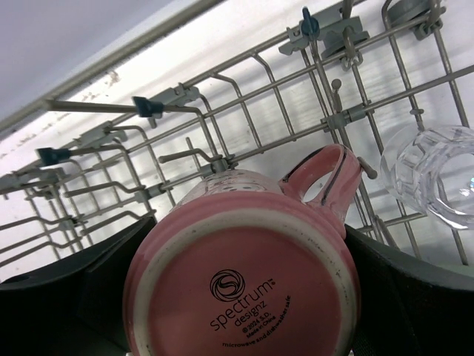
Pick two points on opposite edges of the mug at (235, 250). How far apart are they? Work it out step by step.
True span ≈ 7.1 cm
Edges: (138, 250), (347, 250)
Span in the image = 347 − 138 = 209 px
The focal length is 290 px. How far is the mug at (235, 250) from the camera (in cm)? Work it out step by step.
Depth = focal length × true span ÷ span in the image = 290 × 7.1 ÷ 209 = 9.9 cm
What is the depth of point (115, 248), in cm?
11.3
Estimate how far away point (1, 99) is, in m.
0.318
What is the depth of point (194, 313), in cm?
10.1
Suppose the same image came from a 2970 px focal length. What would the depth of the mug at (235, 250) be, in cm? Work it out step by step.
Depth = focal length × true span ÷ span in the image = 2970 × 7.1 ÷ 209 = 100.9 cm
